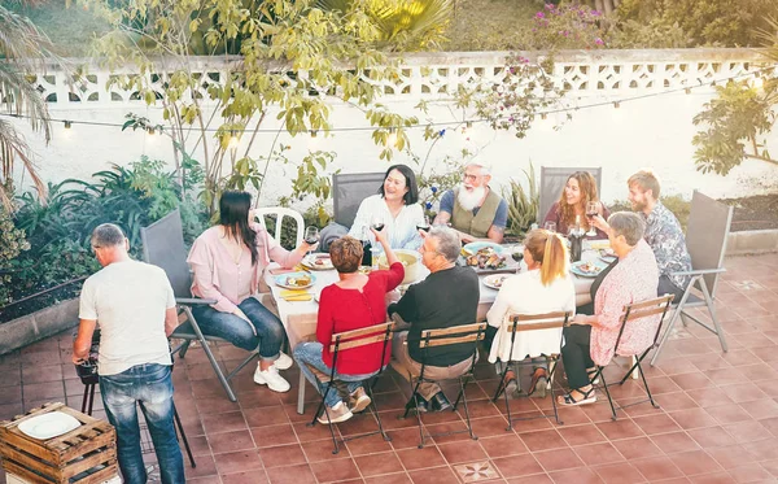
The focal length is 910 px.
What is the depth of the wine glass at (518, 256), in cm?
573.8
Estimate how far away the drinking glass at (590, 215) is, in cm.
611.3
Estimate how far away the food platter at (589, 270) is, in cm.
595.5
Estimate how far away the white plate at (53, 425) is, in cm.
434.0
